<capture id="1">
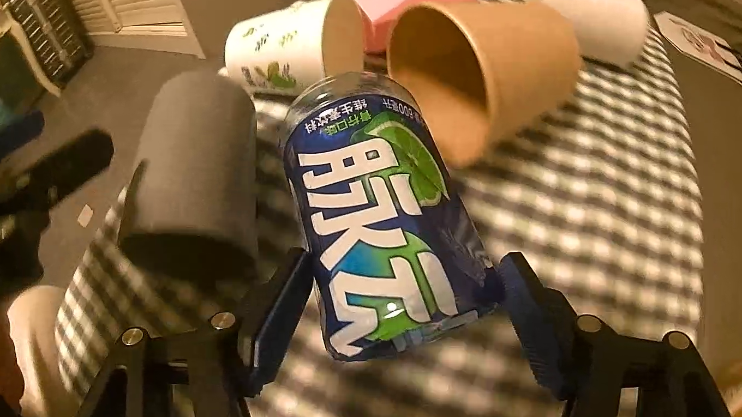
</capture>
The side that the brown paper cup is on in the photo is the right.
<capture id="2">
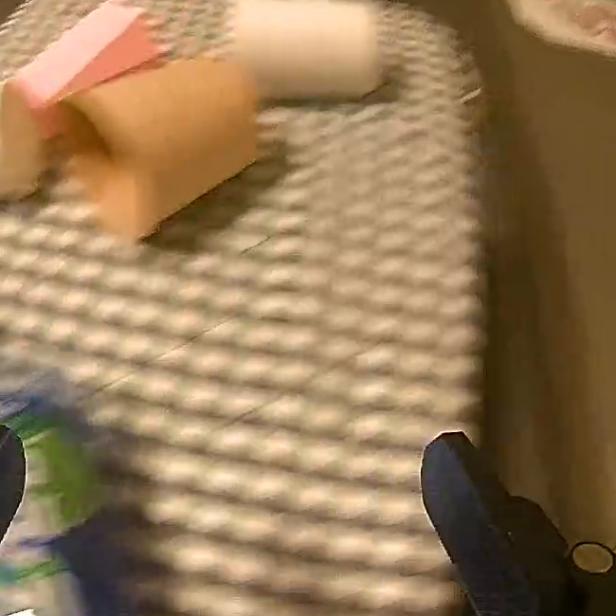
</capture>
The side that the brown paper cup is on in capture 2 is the left.
